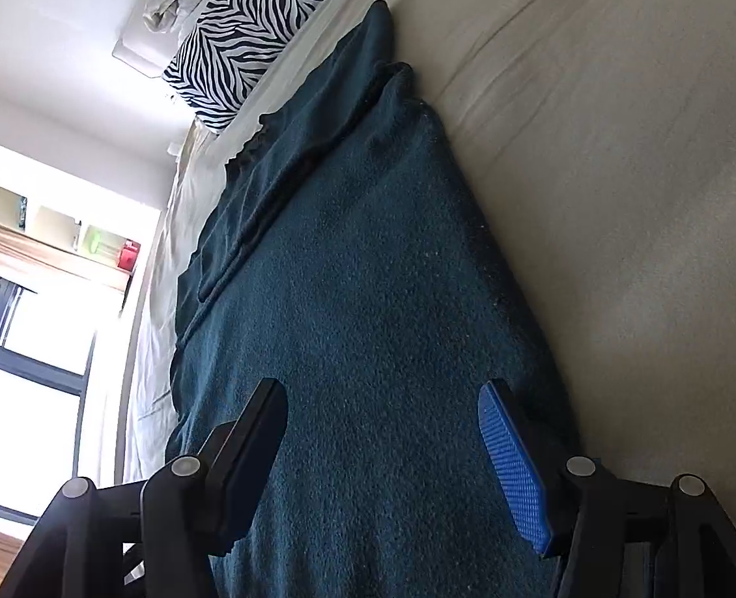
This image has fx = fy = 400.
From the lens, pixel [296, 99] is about 0.446m away.
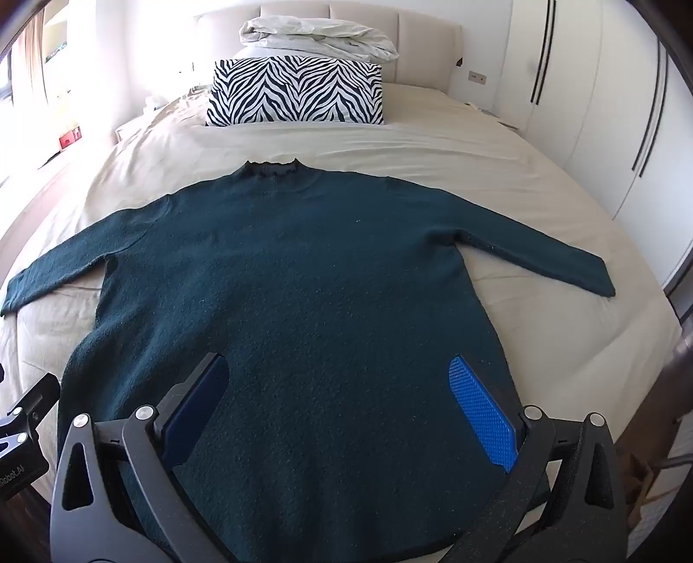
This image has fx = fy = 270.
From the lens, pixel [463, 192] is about 0.484m away.
